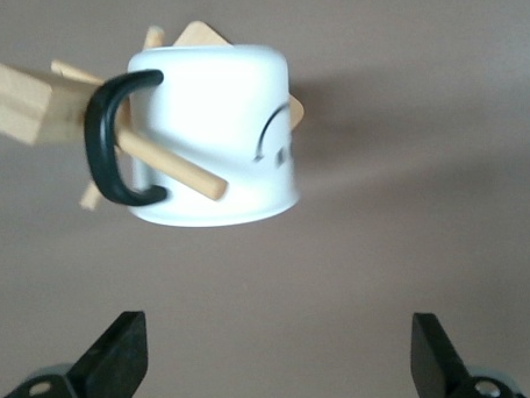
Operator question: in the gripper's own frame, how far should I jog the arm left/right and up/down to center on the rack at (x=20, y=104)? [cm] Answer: The in-plane displacement from the gripper axis to the rack at (x=20, y=104) amounts to 10.6 cm left and 8.6 cm up.
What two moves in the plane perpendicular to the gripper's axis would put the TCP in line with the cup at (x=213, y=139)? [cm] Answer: Aligning the claw with the cup at (x=213, y=139) in gripper coordinates takes 3.6 cm left and 7.1 cm up.
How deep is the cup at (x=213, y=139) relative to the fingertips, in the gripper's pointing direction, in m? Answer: The remaining forward travel before the fingers are even with the cup at (x=213, y=139) is 0.060 m.
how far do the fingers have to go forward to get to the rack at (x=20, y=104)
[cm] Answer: Along the gripper's pointing direction, the rack at (x=20, y=104) lies ahead of the fingertips by 2.3 cm.
